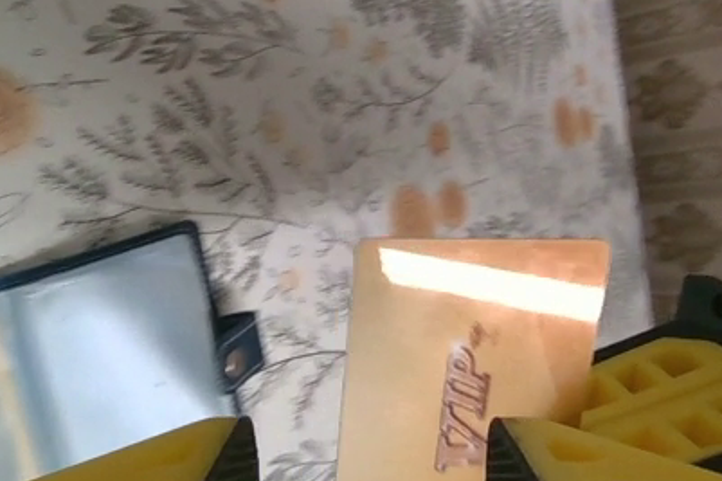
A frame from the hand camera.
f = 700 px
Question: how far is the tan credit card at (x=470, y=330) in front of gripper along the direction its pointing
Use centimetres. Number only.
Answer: 4.2

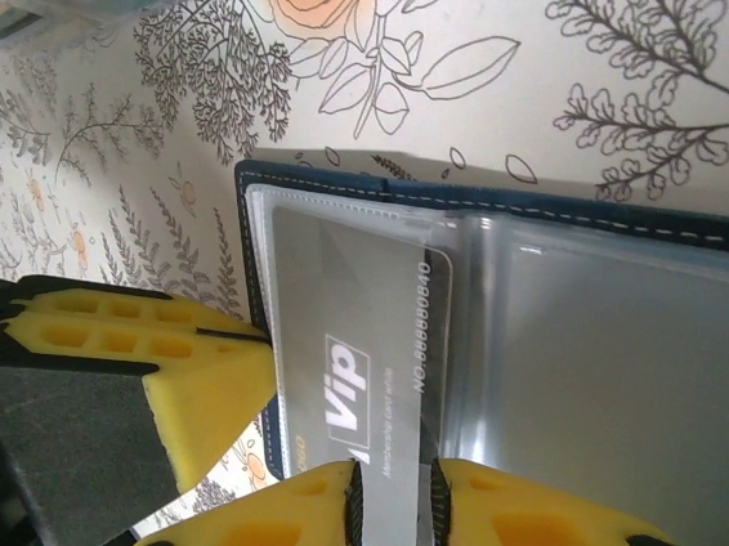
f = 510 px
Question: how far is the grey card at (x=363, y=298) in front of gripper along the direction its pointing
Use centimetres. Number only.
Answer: 2.6

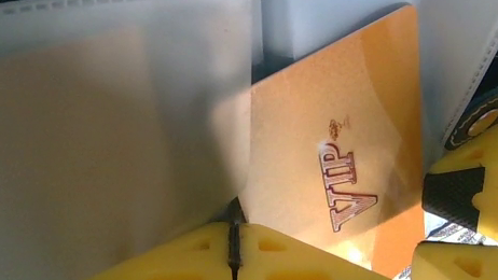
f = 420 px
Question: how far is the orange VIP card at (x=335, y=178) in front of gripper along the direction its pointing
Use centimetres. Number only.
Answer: 1.1

